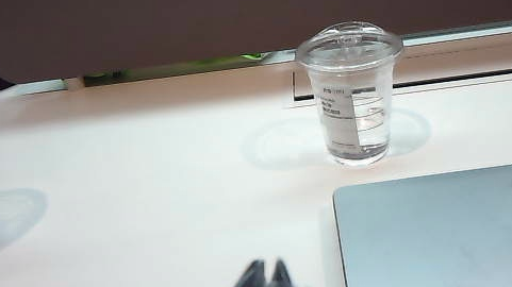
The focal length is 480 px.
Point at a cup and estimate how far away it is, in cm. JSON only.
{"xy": [350, 57], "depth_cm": 39.3}
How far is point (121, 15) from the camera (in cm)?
65.0
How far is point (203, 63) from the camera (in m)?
0.704
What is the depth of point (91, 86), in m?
0.699
